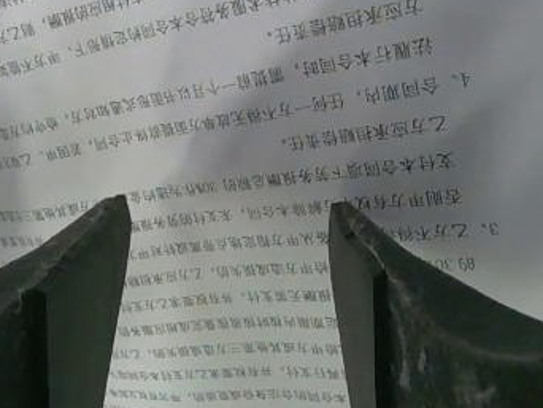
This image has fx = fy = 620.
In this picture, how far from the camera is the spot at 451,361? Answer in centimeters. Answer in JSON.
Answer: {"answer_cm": 6.4}
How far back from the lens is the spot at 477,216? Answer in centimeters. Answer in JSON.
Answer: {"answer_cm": 14.5}
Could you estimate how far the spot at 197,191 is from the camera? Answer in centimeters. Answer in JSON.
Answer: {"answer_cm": 16.9}
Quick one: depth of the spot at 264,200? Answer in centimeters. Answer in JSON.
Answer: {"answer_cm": 16.3}
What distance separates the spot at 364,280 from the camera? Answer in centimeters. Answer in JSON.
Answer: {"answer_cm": 10.4}
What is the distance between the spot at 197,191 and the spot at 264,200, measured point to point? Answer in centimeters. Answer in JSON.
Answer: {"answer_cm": 1.9}
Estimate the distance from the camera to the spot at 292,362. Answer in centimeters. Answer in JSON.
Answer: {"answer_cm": 18.6}
